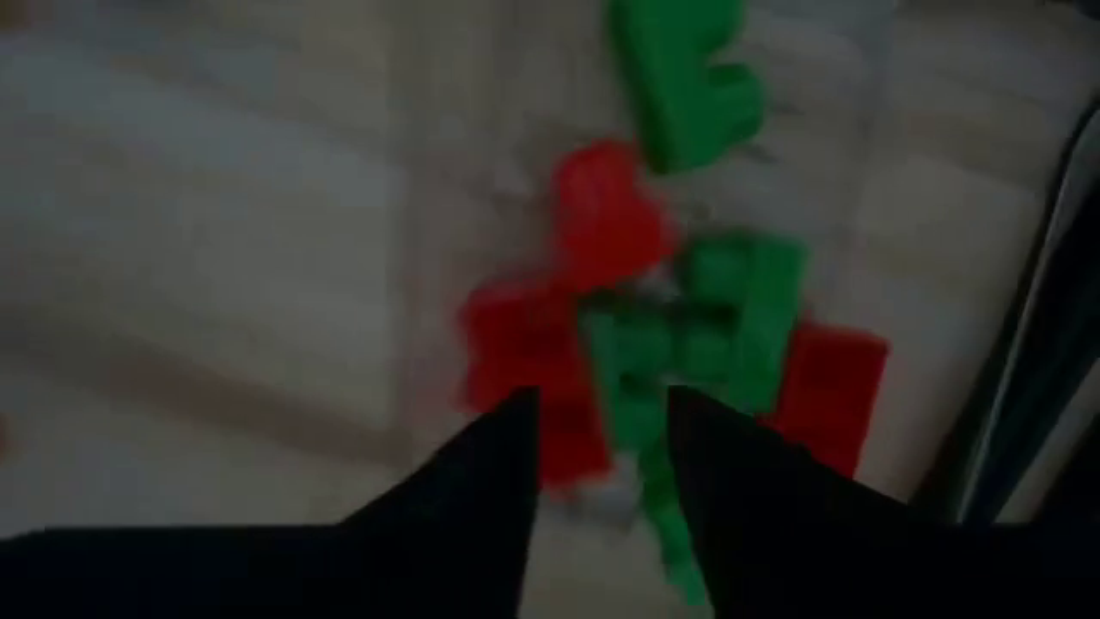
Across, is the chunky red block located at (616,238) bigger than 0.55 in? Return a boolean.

true

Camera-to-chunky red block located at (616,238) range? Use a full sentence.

In camera coordinates, the chunky red block located at (616,238) has a depth of 6.4 in.

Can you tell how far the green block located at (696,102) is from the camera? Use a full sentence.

The distance between the camera and the green block located at (696,102) comes out to 7.1 in.

